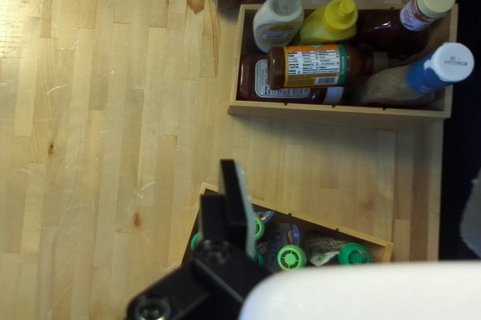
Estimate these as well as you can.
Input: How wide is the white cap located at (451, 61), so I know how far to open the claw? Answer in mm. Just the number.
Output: 44
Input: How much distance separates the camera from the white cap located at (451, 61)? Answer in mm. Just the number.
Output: 427
